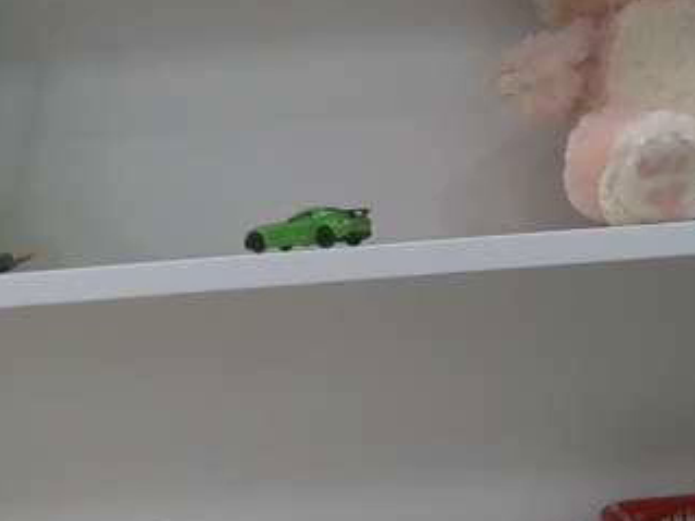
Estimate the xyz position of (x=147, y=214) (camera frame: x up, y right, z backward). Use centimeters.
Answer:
(3.6, -16.4, -70.7)

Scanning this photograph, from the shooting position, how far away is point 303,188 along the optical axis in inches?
27.84

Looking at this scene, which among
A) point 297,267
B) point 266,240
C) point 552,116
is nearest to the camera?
point 297,267

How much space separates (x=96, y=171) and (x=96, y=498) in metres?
0.275

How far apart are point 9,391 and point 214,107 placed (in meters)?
0.292

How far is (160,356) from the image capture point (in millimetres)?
711

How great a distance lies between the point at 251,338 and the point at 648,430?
1.118 feet

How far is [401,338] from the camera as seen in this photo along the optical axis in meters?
0.712

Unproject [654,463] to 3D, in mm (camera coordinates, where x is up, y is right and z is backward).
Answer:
(-171, 259, -715)

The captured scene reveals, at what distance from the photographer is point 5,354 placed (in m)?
0.710

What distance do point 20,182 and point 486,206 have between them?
380mm

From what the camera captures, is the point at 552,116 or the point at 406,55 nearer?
the point at 552,116

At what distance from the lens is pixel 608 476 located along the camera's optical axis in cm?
71.5

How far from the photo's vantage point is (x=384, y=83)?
70.6 cm

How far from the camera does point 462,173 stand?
70.8cm

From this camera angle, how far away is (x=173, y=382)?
2.334 ft

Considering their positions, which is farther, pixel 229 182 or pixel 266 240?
pixel 229 182

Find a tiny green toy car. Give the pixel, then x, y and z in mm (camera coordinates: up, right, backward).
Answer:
(308, 229), at (17, -24, -517)
